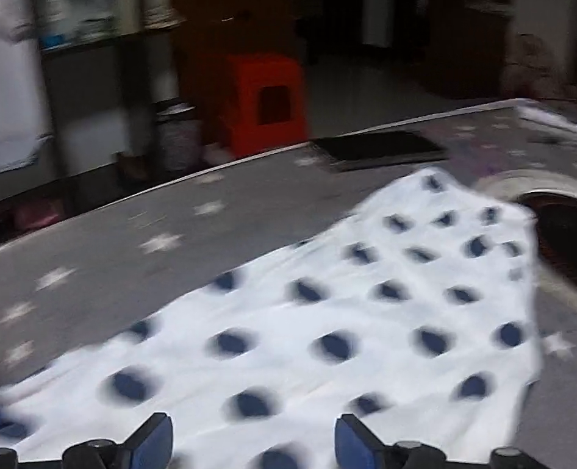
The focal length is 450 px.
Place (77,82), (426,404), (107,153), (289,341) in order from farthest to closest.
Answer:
(107,153) > (77,82) > (289,341) > (426,404)

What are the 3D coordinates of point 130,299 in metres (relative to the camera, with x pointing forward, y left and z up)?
(0.251, 0.092, -0.036)

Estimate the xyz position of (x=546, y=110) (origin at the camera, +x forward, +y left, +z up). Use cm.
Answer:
(72.6, -47.7, 25.0)

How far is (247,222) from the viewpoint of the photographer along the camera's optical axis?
12.75 inches

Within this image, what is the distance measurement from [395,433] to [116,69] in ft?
6.16

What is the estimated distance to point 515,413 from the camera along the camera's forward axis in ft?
0.62

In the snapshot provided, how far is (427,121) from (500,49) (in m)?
3.96

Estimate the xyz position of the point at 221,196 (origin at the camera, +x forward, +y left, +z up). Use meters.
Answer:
(0.355, 0.053, 0.031)

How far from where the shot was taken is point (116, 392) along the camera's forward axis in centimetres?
18.4

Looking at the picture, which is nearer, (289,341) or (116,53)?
(289,341)

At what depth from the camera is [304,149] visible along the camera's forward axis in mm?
441

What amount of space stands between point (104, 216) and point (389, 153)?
0.901 ft

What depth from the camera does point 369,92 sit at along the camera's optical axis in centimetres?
303.4

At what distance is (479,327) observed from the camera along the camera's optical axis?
236mm

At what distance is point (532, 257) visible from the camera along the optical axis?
317mm

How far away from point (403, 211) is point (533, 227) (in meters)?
0.13

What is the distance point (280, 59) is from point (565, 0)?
3.03m

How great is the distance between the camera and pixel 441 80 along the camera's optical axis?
11.562ft

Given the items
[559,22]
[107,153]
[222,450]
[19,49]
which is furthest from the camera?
[559,22]

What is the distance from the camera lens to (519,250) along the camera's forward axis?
0.30 m

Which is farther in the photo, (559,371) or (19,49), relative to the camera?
(19,49)

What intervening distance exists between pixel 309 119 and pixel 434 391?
2.35m
